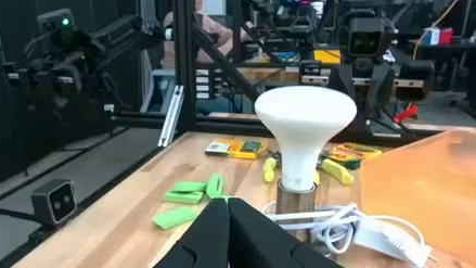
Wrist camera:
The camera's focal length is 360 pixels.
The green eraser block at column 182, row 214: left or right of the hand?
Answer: Relative to my fingers, the green eraser block at column 182, row 214 is on my left.
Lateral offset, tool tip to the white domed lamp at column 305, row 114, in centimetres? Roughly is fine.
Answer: To line the gripper up with the white domed lamp at column 305, row 114, it needs to move 8 cm to the right.
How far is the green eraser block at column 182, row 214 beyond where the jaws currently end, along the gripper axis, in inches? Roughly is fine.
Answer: Ignoring sideways offset, the green eraser block at column 182, row 214 is ahead of the fingertips along the gripper's axis by 12 in.
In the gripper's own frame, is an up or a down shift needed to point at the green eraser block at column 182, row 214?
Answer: In the gripper frame, pointing straight at the green eraser block at column 182, row 214 requires the gripper to move down.
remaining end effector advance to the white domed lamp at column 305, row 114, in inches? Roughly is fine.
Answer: The white domed lamp at column 305, row 114 lies ahead of the gripper tips, along the gripper axis, by 8 in.
